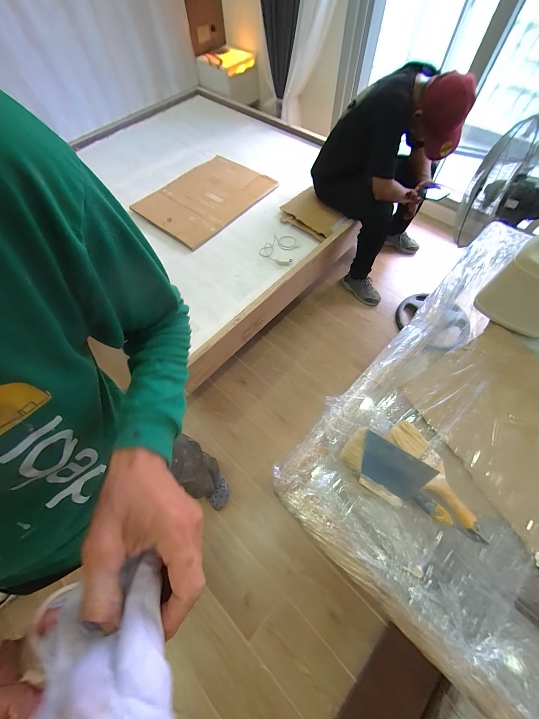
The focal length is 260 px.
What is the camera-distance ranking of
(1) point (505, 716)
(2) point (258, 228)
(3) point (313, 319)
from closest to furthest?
(1) point (505, 716), (2) point (258, 228), (3) point (313, 319)

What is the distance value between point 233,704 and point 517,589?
3.631ft

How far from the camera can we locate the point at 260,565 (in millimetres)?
1125

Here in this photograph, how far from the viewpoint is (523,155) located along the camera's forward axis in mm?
1280

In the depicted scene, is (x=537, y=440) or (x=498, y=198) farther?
(x=498, y=198)

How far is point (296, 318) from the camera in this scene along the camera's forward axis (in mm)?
1698

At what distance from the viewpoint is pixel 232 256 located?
1.43 meters

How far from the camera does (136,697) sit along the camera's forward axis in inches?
5.84

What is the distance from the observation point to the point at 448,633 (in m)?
0.44

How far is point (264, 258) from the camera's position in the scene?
1413mm

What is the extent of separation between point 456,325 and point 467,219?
0.98m

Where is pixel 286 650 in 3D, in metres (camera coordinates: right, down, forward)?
(0.063, 1.097, 0.993)

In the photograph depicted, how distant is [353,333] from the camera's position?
1.62 meters

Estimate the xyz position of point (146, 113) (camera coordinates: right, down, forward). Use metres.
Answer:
(-0.824, -1.644, 1.756)

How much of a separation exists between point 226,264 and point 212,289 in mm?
180

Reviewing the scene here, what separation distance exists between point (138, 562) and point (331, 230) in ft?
5.42

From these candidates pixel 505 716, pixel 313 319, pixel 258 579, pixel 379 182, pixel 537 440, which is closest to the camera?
pixel 505 716

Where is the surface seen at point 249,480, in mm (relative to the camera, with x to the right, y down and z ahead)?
(-94, 575, 1250)

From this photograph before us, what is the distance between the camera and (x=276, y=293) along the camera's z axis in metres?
1.26

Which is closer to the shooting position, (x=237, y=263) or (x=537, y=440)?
(x=537, y=440)

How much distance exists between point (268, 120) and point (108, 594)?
2.75m

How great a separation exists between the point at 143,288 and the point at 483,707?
767 mm

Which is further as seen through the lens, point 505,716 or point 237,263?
point 237,263
